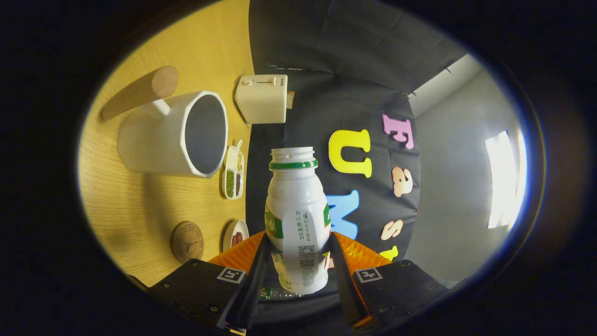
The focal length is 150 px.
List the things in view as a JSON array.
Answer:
["white bottle", "gripper", "white pot with wooden handle", "cream toaster-like object", "colorful letters", "small dishes", "round brown object", "black cloth", "wooden surface", "bright window"]
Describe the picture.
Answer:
A fisheye view shows a gripper holding a white bottle near a white pot, a cream toaster-like object and colorful letters on black cloth.
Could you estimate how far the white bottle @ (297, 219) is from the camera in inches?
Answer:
4.1 in.
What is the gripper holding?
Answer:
A white bottle with no cap
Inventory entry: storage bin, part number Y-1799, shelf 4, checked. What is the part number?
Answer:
The part number is Y-1799.
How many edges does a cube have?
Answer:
Twelve edges
